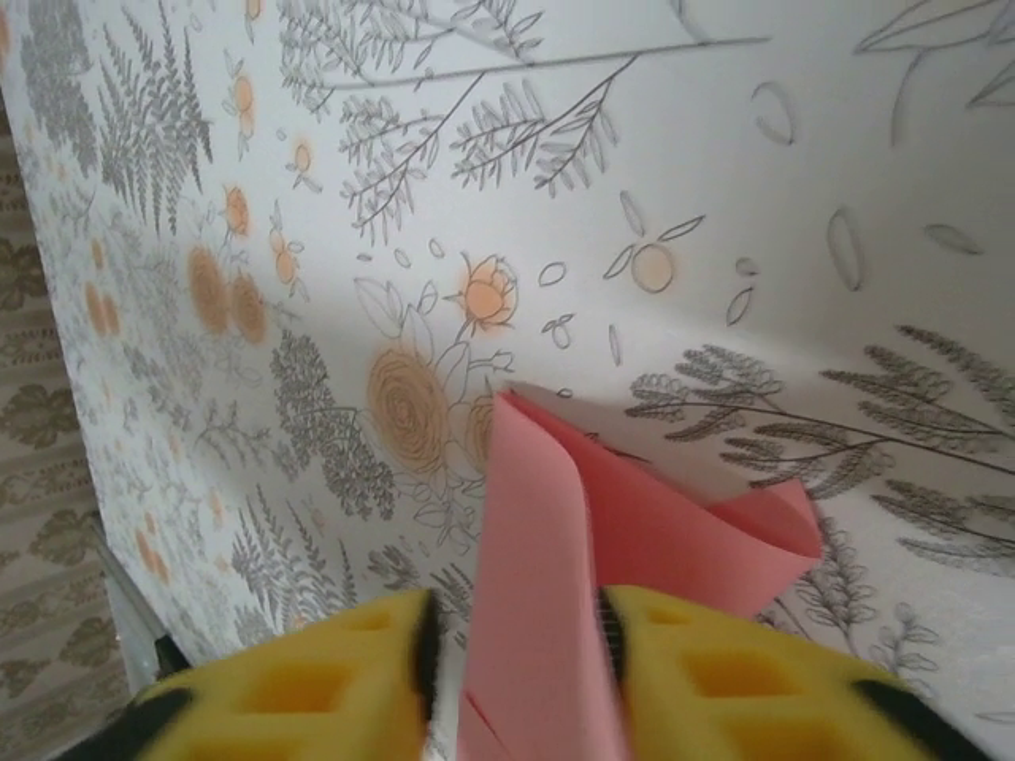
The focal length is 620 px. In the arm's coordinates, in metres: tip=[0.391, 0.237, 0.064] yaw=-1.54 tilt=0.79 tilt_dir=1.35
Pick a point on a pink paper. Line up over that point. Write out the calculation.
Pink paper: pixel (579, 522)
Spot straight below the gripper: (676, 511)
Gap right in the picture ≈ -0.021 m
Gap up in the picture ≈ -0.008 m
Picture right, in the arm's axes = (cos(yaw), sin(yaw)) = (cos(-1.54), sin(-1.54)) = (0.031, -1.000)
Picture up, in the arm's axes = (-sin(yaw), cos(yaw)) = (1.000, 0.031)
Move = gap right × picture right + gap up × picture up = -0.021 × (0.031, -1.000) + (-0.008) × (1.000, 0.031) = (-0.009, 0.021) m
New position = tip + move = (0.391, 0.237) + (-0.009, 0.021) = (0.382, 0.258) m
Length of the move = √((-0.009)² + 0.021²) = 0.023 m
Lined up before the move (within 0.02 m)? 0.023 ≥ 0.02, so no
